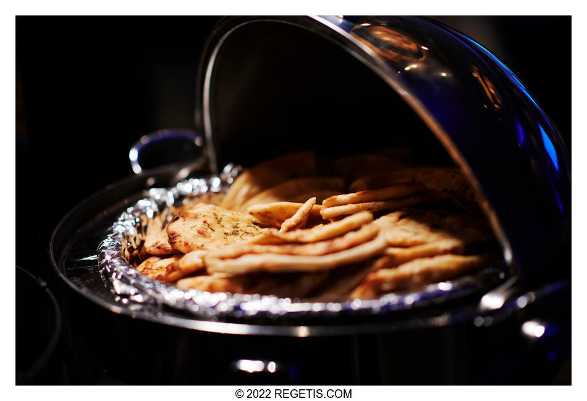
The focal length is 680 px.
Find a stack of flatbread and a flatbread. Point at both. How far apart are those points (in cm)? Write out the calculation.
Stack of flatbread: at (323, 231), depth ≈ 56.4 cm
Flatbread: at (296, 260), depth ≈ 52.5 cm
Gap in the image plane ≈ 3.0 cm
Depth gap = 56.4 − 52.5 = 3.9 cm
Straight-line distance = √(gap in the image plane² + depth gap²) = √(3.0² + 3.9²) = 4.9 cm
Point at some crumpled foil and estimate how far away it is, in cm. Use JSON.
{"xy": [230, 303], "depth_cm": 53.8}
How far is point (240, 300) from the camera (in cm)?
54.0
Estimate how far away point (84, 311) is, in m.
0.585
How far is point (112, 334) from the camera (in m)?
0.566
